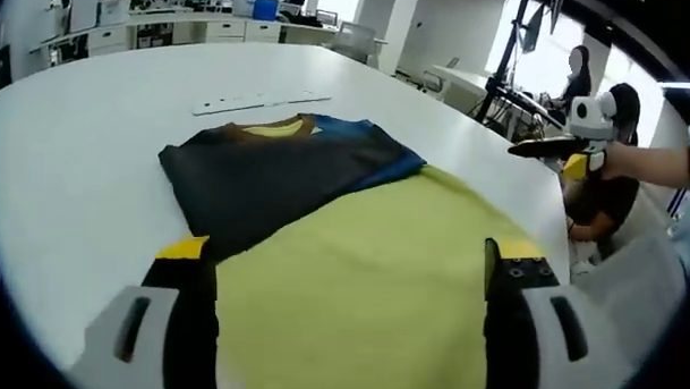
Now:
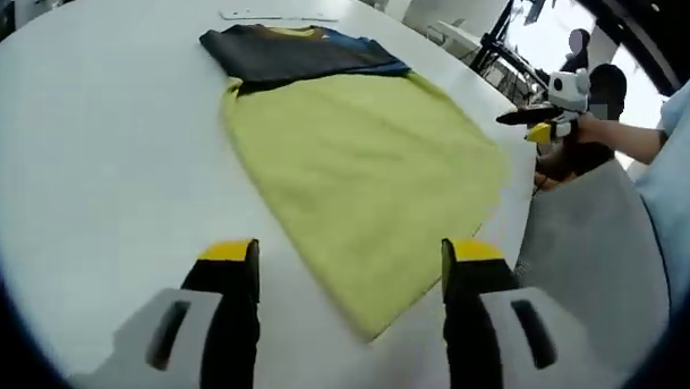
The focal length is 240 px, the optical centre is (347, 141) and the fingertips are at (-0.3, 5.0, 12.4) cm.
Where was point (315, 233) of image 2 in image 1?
out of view
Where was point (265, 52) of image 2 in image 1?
[240, 177]
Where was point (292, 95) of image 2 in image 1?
[278, 251]
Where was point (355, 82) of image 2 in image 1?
[358, 202]
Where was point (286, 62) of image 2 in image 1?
[267, 192]
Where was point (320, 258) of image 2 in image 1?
out of view
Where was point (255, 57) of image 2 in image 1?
[226, 189]
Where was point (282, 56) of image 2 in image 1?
[262, 180]
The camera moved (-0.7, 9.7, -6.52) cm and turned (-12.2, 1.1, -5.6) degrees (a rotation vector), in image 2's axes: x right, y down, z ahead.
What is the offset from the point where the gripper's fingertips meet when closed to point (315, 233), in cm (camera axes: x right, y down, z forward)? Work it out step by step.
Match in image 1: out of view, so can't triangulate
Depth by eye ≈ 15.2 cm
Right of the camera ≈ -2.2 cm
Down from the camera ≈ 6.1 cm
From the fingertips = (right, down, depth) − fingertips = (-2.2, 6.1, 15.2) − (-0.3, 5.0, 12.4) = (-1.9, 1.1, 2.8) cm
Would closing now pinch that exact spot? no
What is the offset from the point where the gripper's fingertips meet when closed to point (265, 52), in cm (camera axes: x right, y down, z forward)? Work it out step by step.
Match in image 1: (240, 177)
Lens distortion: too large to triangulate
Depth by eye ≈ 29.3 cm
Right of the camera ≈ -11.0 cm
Down from the camera ≈ -11.9 cm
From the fingertips = (right, down, depth) − fingertips = (-11.0, -11.9, 29.3) − (-0.3, 5.0, 12.4) = (-10.7, -16.9, 16.9) cm
Would closing now pinch that exact spot? no
